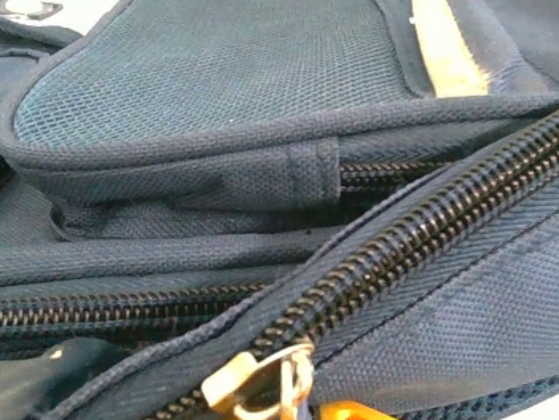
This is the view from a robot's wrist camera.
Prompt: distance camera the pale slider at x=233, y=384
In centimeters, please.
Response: around 6.7 cm

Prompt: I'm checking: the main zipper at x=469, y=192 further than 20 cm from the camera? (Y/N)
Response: N

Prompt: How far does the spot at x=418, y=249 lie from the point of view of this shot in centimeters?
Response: around 7.6 cm

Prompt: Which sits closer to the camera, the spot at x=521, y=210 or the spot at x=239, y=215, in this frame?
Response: the spot at x=521, y=210

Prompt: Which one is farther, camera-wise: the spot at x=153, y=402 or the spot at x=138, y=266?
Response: the spot at x=138, y=266

